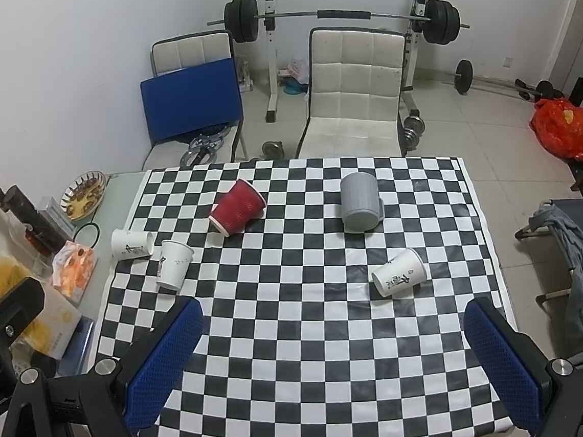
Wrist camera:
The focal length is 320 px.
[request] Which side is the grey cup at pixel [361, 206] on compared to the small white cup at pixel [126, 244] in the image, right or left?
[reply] right
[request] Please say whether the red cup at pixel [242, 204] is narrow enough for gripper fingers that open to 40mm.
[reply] No
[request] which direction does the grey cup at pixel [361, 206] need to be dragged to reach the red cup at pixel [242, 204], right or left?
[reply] left
